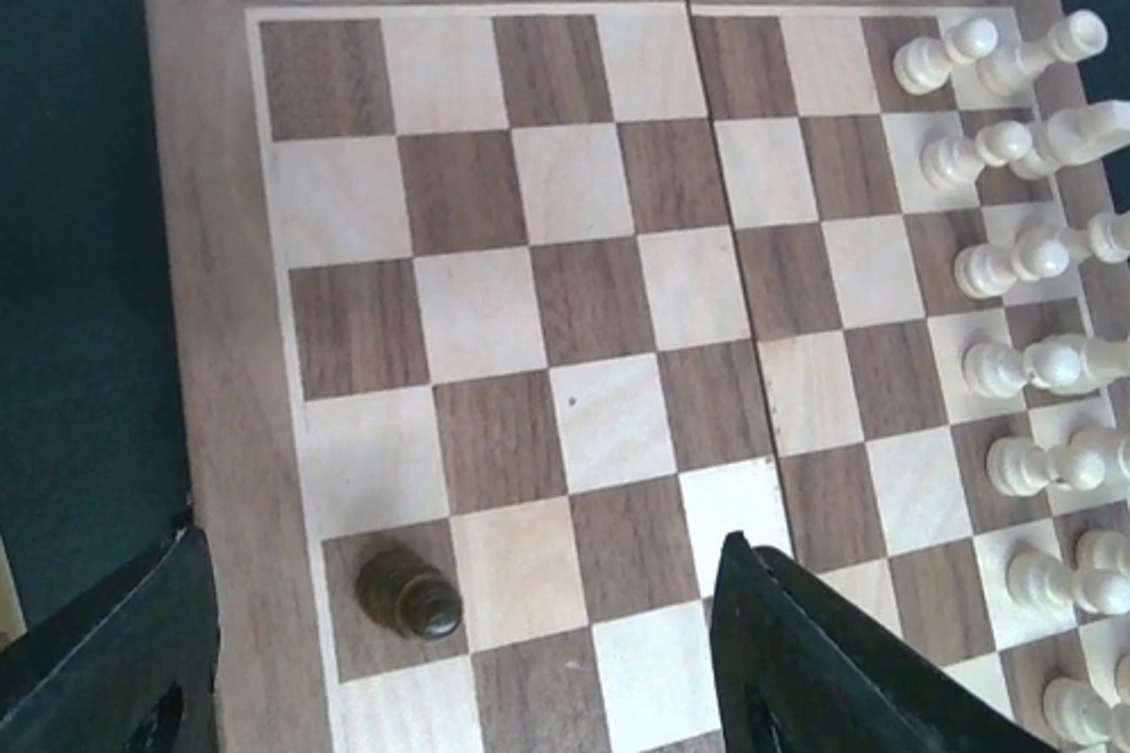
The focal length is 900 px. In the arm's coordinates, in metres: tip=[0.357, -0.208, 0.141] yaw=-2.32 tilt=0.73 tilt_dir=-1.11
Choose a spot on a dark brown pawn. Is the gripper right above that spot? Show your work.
Dark brown pawn: pixel (405, 594)
Going straight down, the gripper lands at: (324, 539)
Gap right in the picture ≈ 0.010 m
Gap up in the picture ≈ -0.008 m
Picture right, in the arm's axes = (cos(yaw), sin(yaw)) = (cos(-2.32), sin(-2.32)) = (-0.681, -0.732)
Picture up, in the arm's axes = (-sin(yaw), cos(yaw)) = (0.732, -0.681)
Move = gap right × picture right + gap up × picture up = 0.010 × (-0.681, -0.732) + (-0.008) × (0.732, -0.681) = (-0.013, -0.002) m
Target = tip + move = (0.357, -0.208) + (-0.013, -0.002) = (0.344, -0.210) m
Length of the move = √((-0.013)² + (-0.002)²) = 0.013 m
Lined up (within 0.02 m)? 0.013 < 0.02, so yes
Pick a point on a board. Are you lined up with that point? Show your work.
Board: pixel (562, 237)
Going straight down, the gripper lands at: (324, 539)
Gap right in the picture ≈ 0.056 m
Gap up in the picture ≈ 0.073 m
Picture right, in the arm's axes = (cos(yaw), sin(yaw)) = (cos(-2.32), sin(-2.32)) = (-0.681, -0.732)
Picture up, in the arm's axes = (-sin(yaw), cos(yaw)) = (0.732, -0.681)
Move = gap right × picture right + gap up × picture up = 0.056 × (-0.681, -0.732) + 0.073 × (0.732, -0.681) = (0.015, -0.091) m
Target = tip + move = (0.357, -0.208) + (0.015, -0.091) = (0.372, -0.299) m
Length of the move = √(0.015² + (-0.091)²) = 0.092 m
Lined up (within 0.02 m)? 0.092 ≥ 0.02, so no
